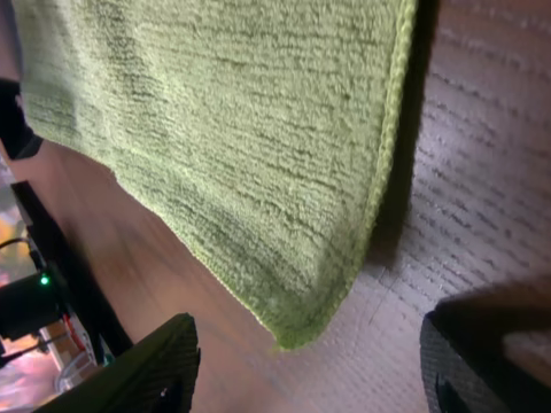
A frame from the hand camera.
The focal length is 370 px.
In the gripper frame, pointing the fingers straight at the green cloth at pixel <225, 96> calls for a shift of 2.6 centimeters to the left and 5.3 centimeters up.
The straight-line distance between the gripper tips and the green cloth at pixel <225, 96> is 7.9 centimeters.
